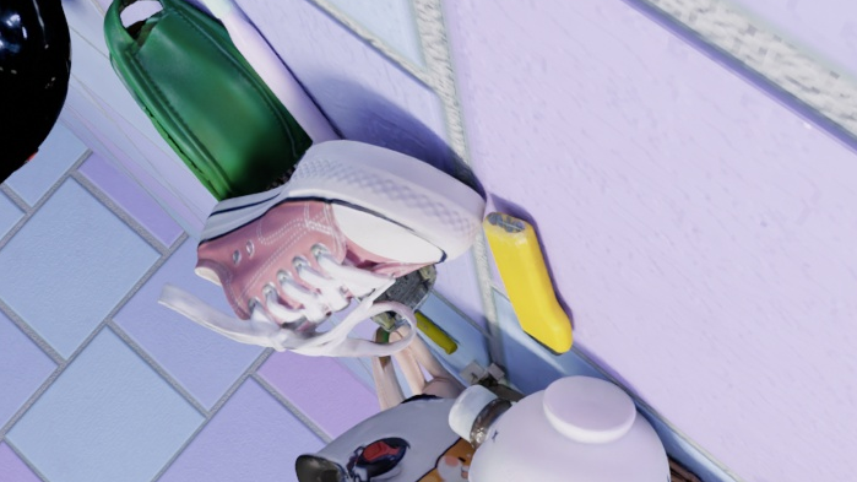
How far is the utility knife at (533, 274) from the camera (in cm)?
54.2
